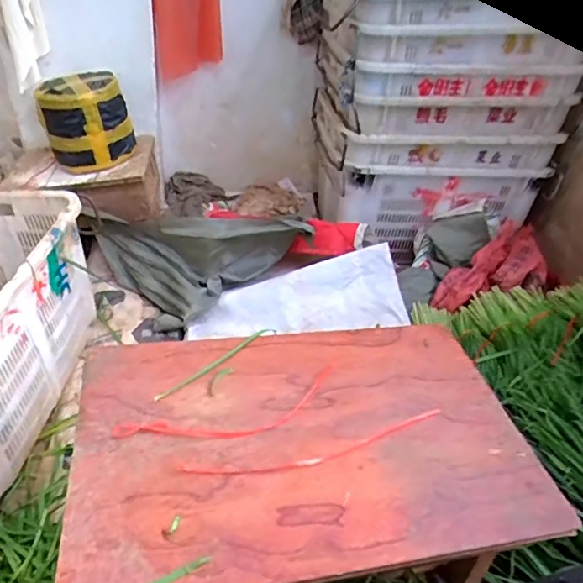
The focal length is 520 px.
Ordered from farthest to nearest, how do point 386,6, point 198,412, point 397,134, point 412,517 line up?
point 397,134 > point 386,6 > point 198,412 > point 412,517

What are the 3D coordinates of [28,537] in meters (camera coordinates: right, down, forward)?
(-0.461, 0.431, 0.907)

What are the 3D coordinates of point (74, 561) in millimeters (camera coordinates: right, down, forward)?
(-225, 280, 536)

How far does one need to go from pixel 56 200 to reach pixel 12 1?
603 mm

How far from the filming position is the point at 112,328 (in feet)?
4.500

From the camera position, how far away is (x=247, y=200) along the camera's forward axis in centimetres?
206.9

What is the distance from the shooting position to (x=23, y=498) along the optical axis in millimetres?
988

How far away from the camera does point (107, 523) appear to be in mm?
574

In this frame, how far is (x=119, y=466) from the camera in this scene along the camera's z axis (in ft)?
2.060

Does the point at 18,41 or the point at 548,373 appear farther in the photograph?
the point at 18,41

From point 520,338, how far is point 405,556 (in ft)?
2.803

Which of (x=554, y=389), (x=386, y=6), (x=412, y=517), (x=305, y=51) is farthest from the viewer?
(x=305, y=51)

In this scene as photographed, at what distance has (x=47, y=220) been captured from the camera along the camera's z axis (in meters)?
1.298

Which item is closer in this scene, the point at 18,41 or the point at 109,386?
the point at 109,386

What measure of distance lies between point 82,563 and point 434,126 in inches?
61.66

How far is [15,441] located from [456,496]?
827 mm

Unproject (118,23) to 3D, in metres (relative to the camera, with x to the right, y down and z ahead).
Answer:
(-0.540, -0.840, 1.617)

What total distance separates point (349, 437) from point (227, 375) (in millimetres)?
206

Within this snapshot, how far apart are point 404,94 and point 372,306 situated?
25.21 inches

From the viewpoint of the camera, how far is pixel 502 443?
0.720 metres

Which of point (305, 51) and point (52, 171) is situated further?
point (305, 51)

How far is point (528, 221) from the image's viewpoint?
5.901ft

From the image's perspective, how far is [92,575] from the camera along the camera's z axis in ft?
1.732
